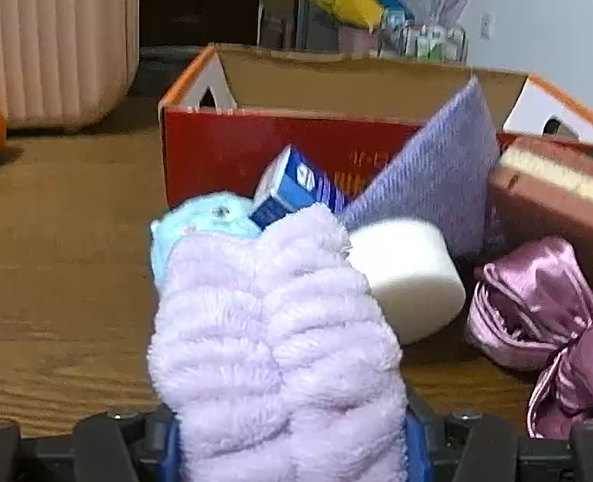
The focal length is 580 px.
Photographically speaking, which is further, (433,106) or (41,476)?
(433,106)

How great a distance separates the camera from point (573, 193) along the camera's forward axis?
0.775 feet

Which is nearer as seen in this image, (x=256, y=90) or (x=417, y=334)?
(x=417, y=334)

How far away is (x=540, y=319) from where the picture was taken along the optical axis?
9.11 inches

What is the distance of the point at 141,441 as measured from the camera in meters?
0.106

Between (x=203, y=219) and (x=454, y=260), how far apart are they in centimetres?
12.6

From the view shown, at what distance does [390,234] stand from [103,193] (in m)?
0.244

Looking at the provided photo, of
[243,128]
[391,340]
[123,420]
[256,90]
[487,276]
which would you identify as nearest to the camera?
[123,420]

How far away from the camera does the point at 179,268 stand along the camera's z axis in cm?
14.2

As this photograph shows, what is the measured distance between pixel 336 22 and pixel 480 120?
2.729 metres

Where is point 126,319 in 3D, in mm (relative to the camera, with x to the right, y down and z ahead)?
(-84, 38, 277)

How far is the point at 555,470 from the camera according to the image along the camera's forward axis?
92mm

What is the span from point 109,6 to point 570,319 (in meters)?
0.436

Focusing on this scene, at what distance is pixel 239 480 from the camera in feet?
0.355

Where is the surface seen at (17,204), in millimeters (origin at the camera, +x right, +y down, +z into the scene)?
(-199, -26, 379)

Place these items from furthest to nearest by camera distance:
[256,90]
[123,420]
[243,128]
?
[256,90], [243,128], [123,420]

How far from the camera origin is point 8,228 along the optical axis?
34.8cm

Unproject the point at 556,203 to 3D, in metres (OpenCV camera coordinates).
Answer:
(0.115, -0.017, 0.238)

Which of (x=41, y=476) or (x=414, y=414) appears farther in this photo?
(x=414, y=414)

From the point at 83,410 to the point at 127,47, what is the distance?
0.392 meters

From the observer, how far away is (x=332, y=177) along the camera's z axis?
0.366m

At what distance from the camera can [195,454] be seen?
11.1cm

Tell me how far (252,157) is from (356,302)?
23.9 centimetres
